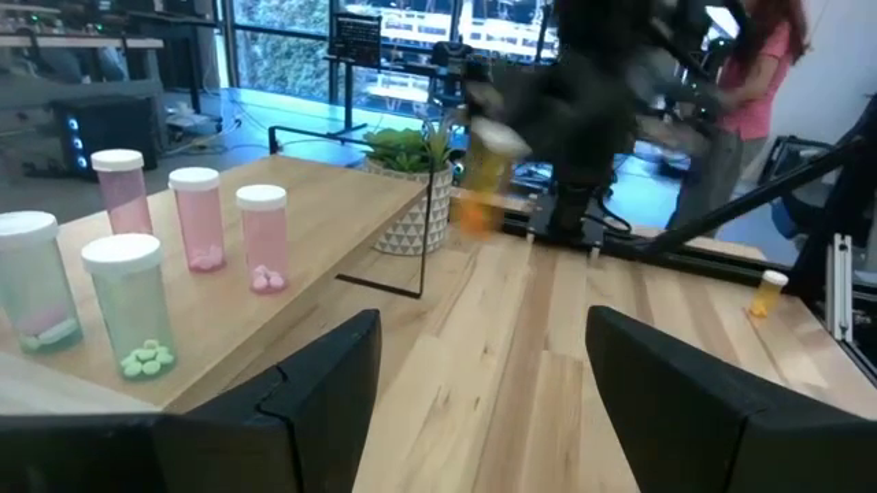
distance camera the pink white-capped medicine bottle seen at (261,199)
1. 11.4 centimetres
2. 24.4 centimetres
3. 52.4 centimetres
2
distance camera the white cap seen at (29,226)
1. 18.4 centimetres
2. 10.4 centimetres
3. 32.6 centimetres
1
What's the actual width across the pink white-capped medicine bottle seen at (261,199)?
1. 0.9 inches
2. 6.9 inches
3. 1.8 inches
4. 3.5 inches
1
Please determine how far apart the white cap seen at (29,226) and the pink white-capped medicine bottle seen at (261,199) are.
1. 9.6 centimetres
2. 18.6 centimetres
1
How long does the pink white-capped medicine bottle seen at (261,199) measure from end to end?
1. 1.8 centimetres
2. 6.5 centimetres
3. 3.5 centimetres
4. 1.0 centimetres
2
